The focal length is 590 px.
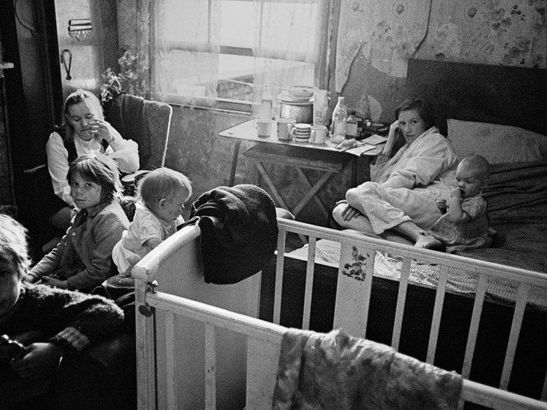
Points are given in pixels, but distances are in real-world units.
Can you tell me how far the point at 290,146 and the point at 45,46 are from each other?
1.66 metres

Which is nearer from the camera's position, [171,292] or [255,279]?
[171,292]

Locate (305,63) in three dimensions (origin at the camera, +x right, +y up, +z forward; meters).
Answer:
(0.21, 0.94, 3.90)

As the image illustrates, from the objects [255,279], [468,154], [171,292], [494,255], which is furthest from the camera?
[468,154]

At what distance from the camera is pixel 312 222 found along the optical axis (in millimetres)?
4080

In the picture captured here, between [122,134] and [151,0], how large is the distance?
3.39 ft

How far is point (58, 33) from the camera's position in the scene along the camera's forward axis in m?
3.68

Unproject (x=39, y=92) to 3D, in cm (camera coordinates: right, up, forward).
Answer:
(-148, 71, 366)

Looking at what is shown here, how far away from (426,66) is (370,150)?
68 cm

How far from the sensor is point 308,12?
3760 mm

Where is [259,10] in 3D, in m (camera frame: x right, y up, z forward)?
(-0.09, 1.29, 3.87)

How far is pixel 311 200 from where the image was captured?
161 inches

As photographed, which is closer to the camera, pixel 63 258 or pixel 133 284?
pixel 133 284

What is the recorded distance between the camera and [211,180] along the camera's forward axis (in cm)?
443

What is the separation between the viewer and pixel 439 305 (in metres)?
1.74

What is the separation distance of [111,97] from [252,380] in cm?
311

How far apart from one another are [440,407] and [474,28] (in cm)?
288

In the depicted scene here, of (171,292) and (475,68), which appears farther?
(475,68)

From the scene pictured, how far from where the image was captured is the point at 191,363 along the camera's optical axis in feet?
5.33

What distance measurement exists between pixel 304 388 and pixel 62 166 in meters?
2.39

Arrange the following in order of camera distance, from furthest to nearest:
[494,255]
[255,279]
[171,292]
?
[494,255] > [255,279] > [171,292]

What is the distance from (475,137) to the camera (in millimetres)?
3343

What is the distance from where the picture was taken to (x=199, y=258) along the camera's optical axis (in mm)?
1650
